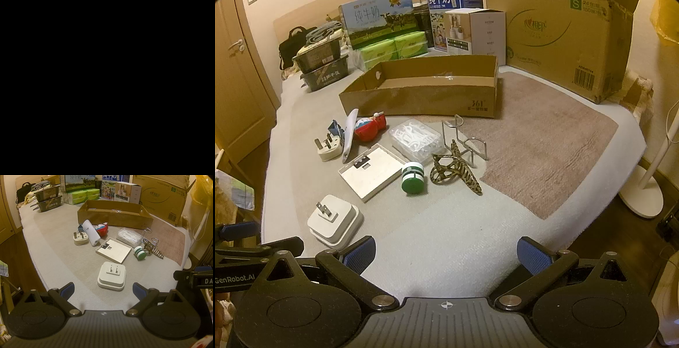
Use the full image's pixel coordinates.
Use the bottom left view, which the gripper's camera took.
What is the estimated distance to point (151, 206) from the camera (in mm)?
569

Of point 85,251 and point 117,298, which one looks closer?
point 117,298

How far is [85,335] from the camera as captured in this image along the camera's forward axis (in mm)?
40

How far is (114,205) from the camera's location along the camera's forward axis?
53.6 cm

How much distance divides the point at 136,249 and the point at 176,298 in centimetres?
23.7

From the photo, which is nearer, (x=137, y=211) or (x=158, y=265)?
(x=158, y=265)

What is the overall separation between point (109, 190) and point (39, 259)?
0.75 m

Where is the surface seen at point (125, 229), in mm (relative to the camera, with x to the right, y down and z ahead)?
(82, -111, 356)

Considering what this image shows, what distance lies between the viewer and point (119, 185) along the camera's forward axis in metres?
0.51

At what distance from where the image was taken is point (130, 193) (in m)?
0.51

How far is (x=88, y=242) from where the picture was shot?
1.108ft

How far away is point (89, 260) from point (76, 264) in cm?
3.9

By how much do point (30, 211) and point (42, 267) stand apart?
2.424 feet

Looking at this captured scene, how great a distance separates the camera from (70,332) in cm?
4.0

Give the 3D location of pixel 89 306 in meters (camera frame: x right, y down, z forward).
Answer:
(-0.032, 0.102, 0.196)

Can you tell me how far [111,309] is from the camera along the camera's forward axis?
19.5 cm
